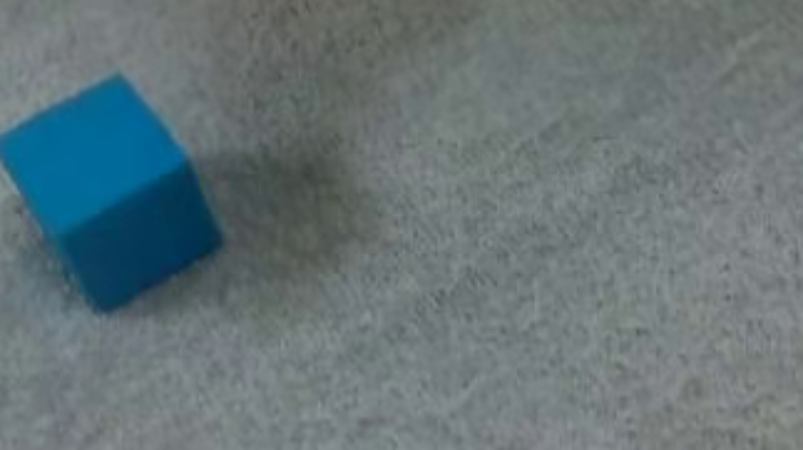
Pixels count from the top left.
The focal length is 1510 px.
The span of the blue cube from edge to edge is 3.9 cm.
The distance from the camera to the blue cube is 39.2 cm.
